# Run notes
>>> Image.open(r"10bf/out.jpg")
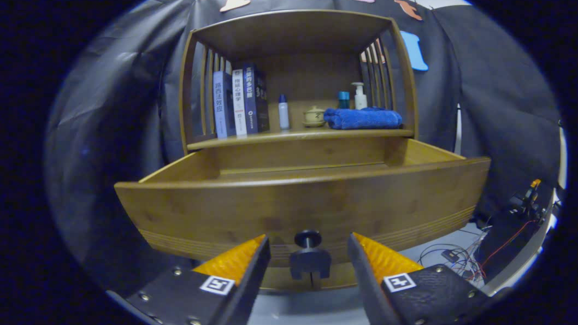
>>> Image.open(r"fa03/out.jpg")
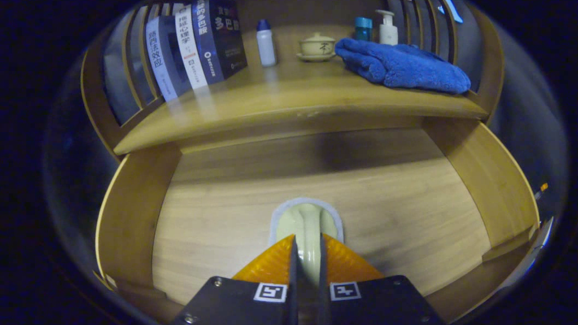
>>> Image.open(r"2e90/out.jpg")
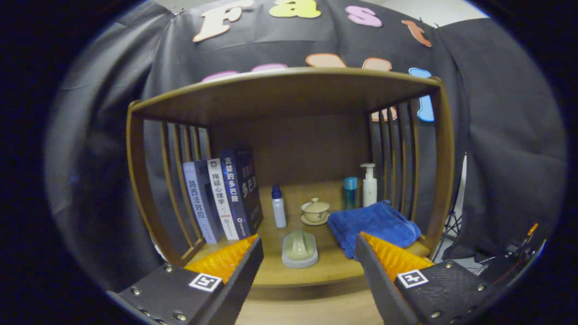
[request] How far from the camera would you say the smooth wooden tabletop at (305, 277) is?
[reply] 0.259 m.
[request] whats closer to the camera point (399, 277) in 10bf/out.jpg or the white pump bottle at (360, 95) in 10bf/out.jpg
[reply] Point (399, 277) in 10bf/out.jpg.
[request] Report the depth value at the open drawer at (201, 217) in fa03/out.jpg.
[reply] 0.212 m.
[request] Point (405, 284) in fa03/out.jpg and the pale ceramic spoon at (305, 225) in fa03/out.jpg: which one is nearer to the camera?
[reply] Point (405, 284) in fa03/out.jpg.
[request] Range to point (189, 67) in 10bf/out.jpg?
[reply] 0.335 m.
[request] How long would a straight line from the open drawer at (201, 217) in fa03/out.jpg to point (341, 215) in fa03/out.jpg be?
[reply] 0.180 m.
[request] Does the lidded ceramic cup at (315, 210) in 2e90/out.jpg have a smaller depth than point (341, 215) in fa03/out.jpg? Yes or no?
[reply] No.
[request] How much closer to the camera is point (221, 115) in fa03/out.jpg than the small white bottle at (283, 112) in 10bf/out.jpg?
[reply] 0.428 m.
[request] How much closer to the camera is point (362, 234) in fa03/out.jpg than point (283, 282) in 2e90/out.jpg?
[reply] 0.083 m.
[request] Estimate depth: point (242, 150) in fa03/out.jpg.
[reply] 0.301 m.
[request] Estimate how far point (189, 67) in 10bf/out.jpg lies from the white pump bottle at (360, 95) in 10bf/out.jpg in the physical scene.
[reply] 0.560 m.
